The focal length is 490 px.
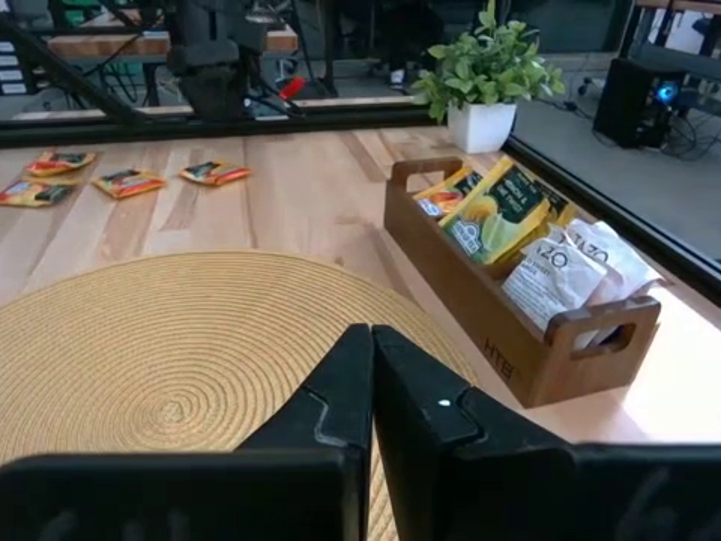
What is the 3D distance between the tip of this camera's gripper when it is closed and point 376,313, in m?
0.257

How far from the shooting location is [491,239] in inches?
13.41

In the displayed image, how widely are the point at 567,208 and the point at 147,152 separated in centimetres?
54.2

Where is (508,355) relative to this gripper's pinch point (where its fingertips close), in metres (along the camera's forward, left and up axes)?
(0.199, -0.087, -0.034)

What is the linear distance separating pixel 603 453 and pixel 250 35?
634mm

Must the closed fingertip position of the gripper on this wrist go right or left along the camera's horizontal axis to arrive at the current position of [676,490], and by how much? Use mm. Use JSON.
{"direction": "right", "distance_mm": 19}

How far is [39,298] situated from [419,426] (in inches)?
15.41

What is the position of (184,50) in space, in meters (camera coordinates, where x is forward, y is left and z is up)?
(0.518, 0.193, 0.240)

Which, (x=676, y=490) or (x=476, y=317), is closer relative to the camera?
(x=676, y=490)

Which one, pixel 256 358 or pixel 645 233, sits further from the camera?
pixel 645 233

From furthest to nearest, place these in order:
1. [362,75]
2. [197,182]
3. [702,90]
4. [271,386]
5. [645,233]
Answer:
[362,75] > [702,90] > [197,182] > [645,233] > [271,386]

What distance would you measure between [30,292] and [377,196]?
346 millimetres

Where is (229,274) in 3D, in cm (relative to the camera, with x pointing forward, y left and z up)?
(40.1, 11.0, -0.3)

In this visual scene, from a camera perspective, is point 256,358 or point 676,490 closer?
point 676,490

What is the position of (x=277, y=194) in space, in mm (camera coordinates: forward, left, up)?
(542, 94, 85)

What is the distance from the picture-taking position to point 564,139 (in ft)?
11.597

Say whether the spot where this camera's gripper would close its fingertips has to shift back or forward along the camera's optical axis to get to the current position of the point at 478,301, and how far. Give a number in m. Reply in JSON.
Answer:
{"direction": "forward", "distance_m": 0.216}

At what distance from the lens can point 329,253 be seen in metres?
0.437

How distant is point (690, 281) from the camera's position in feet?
1.371

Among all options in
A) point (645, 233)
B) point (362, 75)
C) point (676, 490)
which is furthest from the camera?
point (362, 75)

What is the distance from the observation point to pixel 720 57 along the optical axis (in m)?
3.157

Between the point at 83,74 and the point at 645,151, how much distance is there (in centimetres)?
361.0

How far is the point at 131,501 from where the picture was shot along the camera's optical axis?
3.4 centimetres

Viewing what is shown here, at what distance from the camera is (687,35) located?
3.522m

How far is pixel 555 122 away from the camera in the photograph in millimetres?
3889

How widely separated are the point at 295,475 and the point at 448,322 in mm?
333

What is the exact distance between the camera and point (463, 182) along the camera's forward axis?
0.415m
